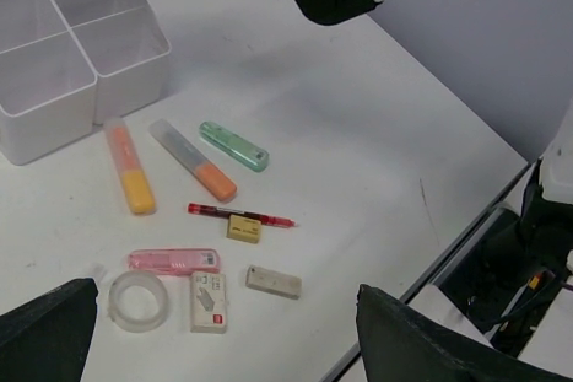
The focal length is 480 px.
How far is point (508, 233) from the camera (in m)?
0.538
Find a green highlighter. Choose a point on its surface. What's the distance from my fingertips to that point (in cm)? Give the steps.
Where the fingertips would meet: pixel (223, 294), depth ~ 14.9 cm
Green highlighter: pixel (249, 155), depth ~ 53.6 cm
Forward = object depth - fingertip depth = 53.6 - 14.9 = 38.7 cm
Right of the fingertips ~ 1.3 cm
Down from the fingertips ~ -11.1 cm
Total distance = sqrt(forward**2 + right**2 + down**2) = sqrt(38.7**2 + 1.3**2 + (-11.1)**2) = 40.3 cm
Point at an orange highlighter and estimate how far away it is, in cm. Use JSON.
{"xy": [135, 183], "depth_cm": 46.7}
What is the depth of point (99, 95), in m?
0.466
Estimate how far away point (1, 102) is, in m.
0.435
